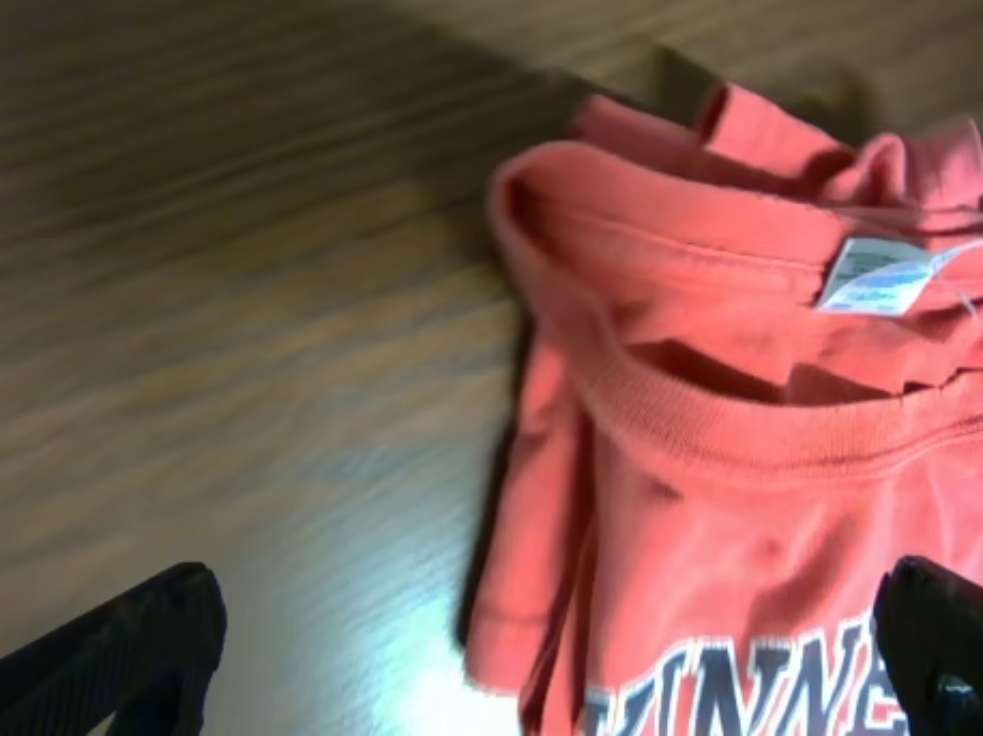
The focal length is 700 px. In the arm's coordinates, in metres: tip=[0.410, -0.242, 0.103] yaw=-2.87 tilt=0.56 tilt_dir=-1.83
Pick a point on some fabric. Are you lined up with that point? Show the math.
Fabric: pixel (769, 445)
Where the gripper would land: (433, 475)
Offset right in the image ≈ 0.080 m
Offset up in the image ≈ 0.011 m
Image right, in the arm's axes = (cos(yaw), sin(yaw)) = (cos(-2.87), sin(-2.87)) = (-0.963, -0.268)
Image up, in the arm's axes = (-sin(yaw), cos(yaw)) = (0.268, -0.963)
Move = offset right × image right + offset up × image up = 0.080 × (-0.963, -0.268) + 0.011 × (0.268, -0.963) = (-0.074, -0.032) m
New position = tip + move = (0.410, -0.242) + (-0.074, -0.032) = (0.336, -0.274) m
Distance to move = √((-0.074)² + (-0.032)²) = 0.081 m
Lined up (within 0.02 m)? 0.081 ≥ 0.02, so no
